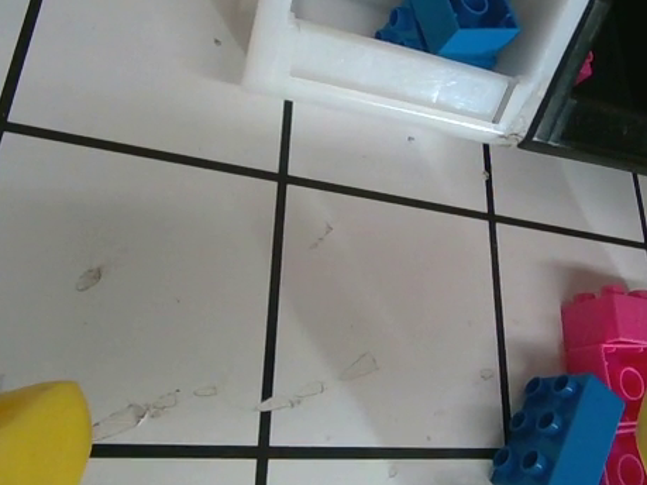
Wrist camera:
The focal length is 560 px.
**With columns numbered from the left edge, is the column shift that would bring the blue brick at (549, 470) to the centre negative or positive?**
negative

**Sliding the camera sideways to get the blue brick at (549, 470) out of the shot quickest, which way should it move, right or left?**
left

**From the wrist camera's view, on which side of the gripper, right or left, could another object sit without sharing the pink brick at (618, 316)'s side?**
left

